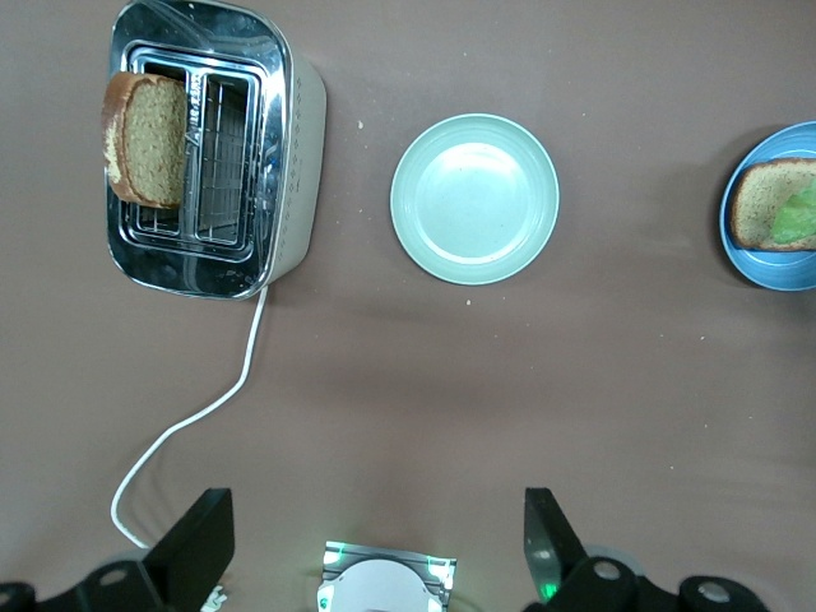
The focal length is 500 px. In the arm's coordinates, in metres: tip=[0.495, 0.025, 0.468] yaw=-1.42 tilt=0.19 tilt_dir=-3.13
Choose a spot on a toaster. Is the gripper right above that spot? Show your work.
Toaster: at (239, 230)
Where the gripper would land: (413, 261)
Error right in the image ≈ -0.148 m
Error up in the image ≈ 0.059 m
Image right, in the arm's axes = (cos(yaw), sin(yaw)) = (cos(-1.42), sin(-1.42)) = (0.150, -0.989)
Image up, in the arm's axes = (-sin(yaw), cos(yaw)) = (0.989, 0.150)
Move = error right × image right + error up × image up = -0.148 × (0.150, -0.989) + 0.059 × (0.989, 0.150) = (0.036, 0.155) m
New position = tip + move = (0.495, 0.025) + (0.036, 0.155) = (0.531, 0.180) m
Length of the move = √(0.036² + 0.155²) = 0.159 m
Lined up (within 0.02 m)? 0.159 ≥ 0.02, so no
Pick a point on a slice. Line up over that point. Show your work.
Slice: at (145, 105)
Where the gripper would land: (413, 261)
Error right in the image ≈ -0.202 m
Error up in the image ≈ 0.160 m
Image right, in the arm's axes = (cos(yaw), sin(yaw)) = (cos(-1.42), sin(-1.42)) = (0.150, -0.989)
Image up, in the arm's axes = (-sin(yaw), cos(yaw)) = (0.989, 0.150)
Move = error right × image right + error up × image up = -0.202 × (0.150, -0.989) + 0.160 × (0.989, 0.150) = (0.128, 0.224) m
New position = tip + move = (0.495, 0.025) + (0.128, 0.224) = (0.623, 0.249) m
Length of the move = √(0.128² + 0.224²) = 0.258 m
Lined up to begin with (within 0.02 m)? 0.258 ≥ 0.02, so no
